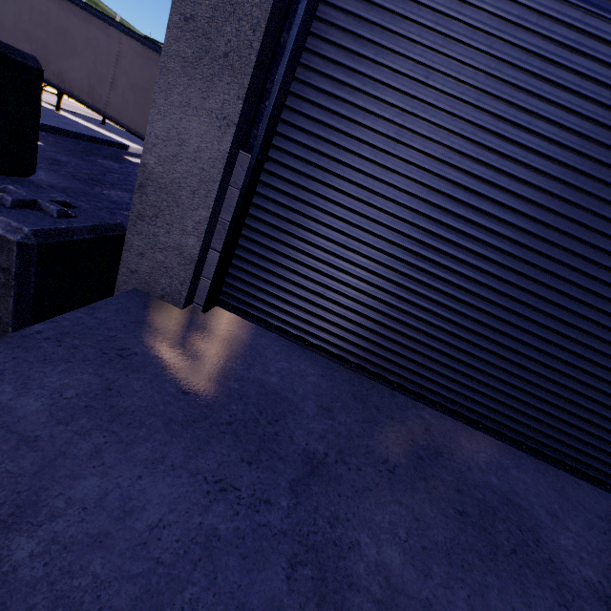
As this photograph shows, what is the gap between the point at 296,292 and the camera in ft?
9.96

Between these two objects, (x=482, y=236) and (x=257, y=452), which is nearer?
(x=257, y=452)

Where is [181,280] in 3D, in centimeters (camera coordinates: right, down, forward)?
(-113, -23, 279)

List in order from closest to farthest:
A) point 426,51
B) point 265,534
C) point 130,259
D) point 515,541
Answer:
point 265,534
point 515,541
point 426,51
point 130,259

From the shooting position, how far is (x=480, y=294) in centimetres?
274

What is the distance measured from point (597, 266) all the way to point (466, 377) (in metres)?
1.40

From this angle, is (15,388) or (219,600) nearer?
(219,600)

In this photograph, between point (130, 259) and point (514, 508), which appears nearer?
point (514, 508)

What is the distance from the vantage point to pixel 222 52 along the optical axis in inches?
85.7

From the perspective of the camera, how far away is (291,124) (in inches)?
102

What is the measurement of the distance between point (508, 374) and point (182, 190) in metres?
3.39

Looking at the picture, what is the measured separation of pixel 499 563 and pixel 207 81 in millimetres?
3740

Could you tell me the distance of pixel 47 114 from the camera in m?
11.6

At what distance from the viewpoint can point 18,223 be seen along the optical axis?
81.0 inches

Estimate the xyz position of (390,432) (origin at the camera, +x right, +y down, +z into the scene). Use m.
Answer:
(0.71, 1.05, 2.53)

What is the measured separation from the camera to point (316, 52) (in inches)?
94.3

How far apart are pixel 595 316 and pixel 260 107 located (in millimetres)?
3307

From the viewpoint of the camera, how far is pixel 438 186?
2.53 m

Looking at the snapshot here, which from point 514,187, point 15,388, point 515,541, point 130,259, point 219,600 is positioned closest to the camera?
point 219,600

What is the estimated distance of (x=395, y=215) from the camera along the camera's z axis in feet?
8.72

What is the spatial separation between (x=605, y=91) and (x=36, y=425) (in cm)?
407

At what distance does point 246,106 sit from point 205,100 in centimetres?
30

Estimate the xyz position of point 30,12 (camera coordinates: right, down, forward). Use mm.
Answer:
(-9100, -9668, 10094)
